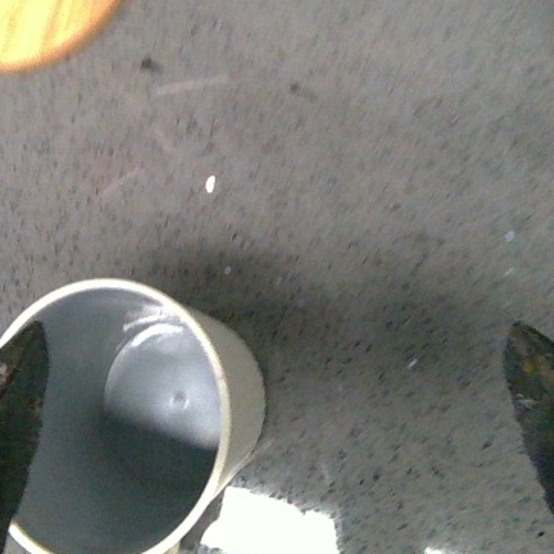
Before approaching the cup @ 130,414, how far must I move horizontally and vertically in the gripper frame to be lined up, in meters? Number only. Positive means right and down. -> (-0.045, 0.143)
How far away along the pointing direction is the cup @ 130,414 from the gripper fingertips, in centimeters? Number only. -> 10.6
